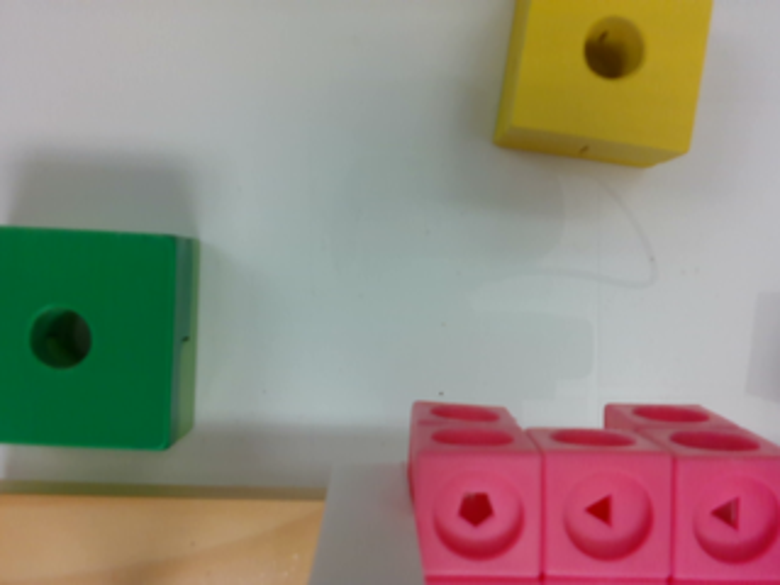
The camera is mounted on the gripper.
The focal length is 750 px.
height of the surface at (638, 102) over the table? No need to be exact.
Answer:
roughly 1 inch
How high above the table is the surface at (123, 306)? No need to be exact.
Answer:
roughly 1 inch
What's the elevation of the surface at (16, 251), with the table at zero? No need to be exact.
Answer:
roughly 1 inch
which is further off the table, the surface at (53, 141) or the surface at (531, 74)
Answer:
the surface at (531, 74)
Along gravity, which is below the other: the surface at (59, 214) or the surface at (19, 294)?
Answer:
the surface at (59, 214)
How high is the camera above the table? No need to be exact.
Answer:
roughly 9 inches
